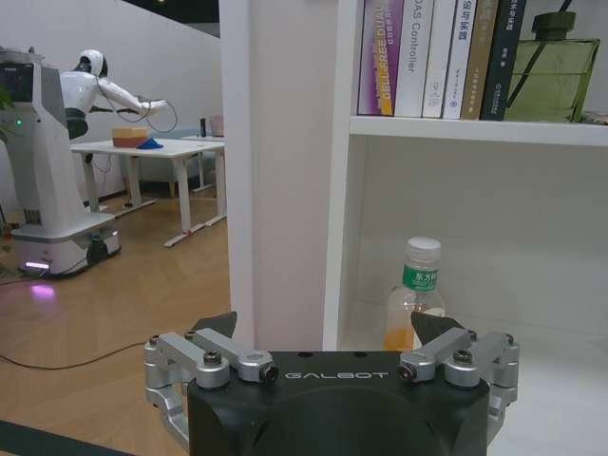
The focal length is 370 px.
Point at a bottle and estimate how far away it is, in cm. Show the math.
Position in the image: (416, 294)
Edges: (391, 292), (439, 297)
Size in pixels = sqrt((439 - 391)^2 + (297 - 292)^2) = 48 px
Physical size: about 5.8 cm
Depth = focal length * physical size / size in pixels = 370 * 5.8 / 48 = 44.7 cm
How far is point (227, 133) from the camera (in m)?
0.677
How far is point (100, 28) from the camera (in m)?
3.426
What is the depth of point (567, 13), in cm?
41.3
